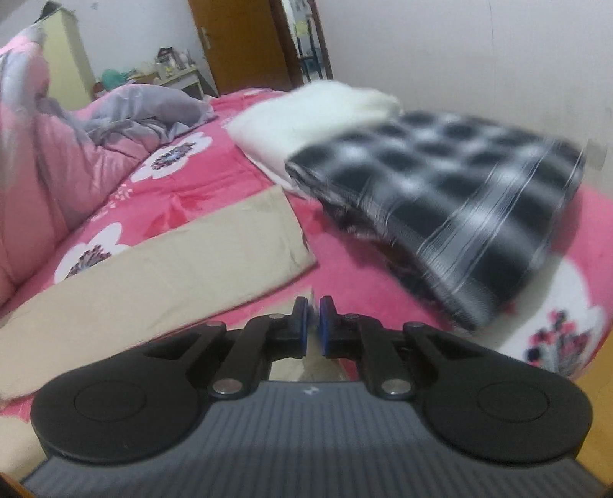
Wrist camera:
Prompt: How far is the point at (379, 154) from where the picture was taken?
Response: Roughly 252 millimeters.

Prompt: Distance from camera to the point at (331, 201): does it exceed 300 millimeters? (yes/no)
Response: No

Prompt: What's the straight distance from the point at (491, 419) over to the point at (379, 154)?
Response: They're about 242 millimeters apart.

Prompt: In this picture, how far from the camera is the point at (81, 330)?
Response: Looks like 260 millimeters.

Prompt: depth check: the point at (121, 234) vs the point at (484, 28), which is farther
Response: Looks like the point at (484, 28).

Prompt: What's the distance from my viewpoint to the point at (158, 69)?
Response: 1724 millimeters.

Prompt: Say the depth of the point at (491, 419).
Response: Its depth is about 40 millimeters.

